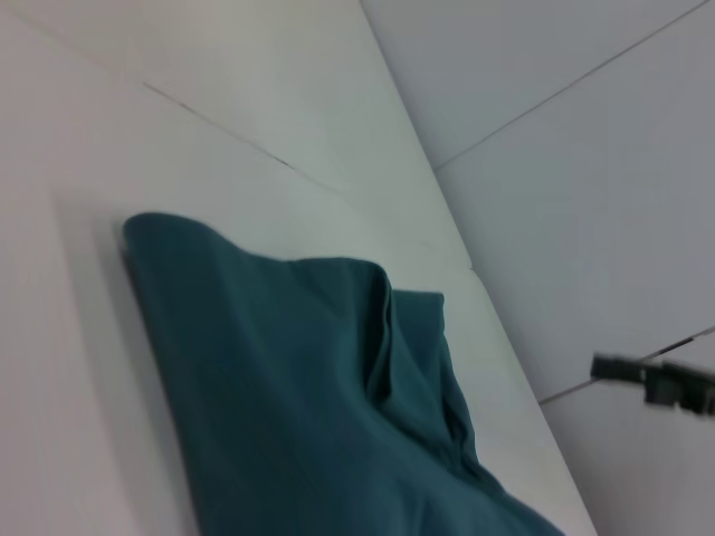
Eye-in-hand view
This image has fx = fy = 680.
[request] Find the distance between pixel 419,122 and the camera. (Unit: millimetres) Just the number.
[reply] 1085
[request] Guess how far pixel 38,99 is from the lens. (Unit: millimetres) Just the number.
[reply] 348
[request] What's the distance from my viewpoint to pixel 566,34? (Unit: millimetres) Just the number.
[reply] 984
